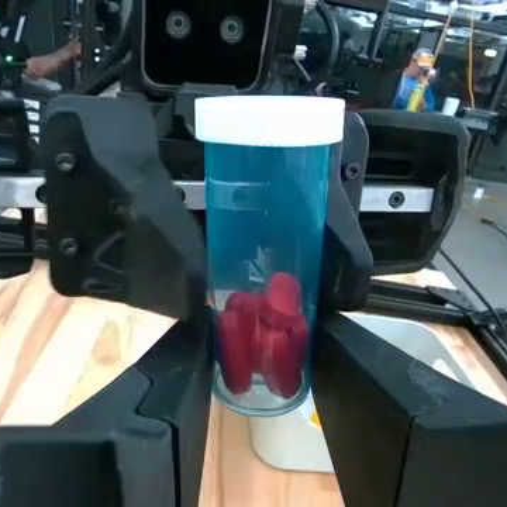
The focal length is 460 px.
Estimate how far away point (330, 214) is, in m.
0.09
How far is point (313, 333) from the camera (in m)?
0.10
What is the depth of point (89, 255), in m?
0.13
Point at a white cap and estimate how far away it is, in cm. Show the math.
Location: (247, 120)
Endpoints: (196, 121), (342, 121)
Span in the image = 342 - 196 = 146 px
True span ≈ 2.6 cm
Depth = focal length · true span / span in the image = 460 · 2.6 / 146 = 8.2 cm
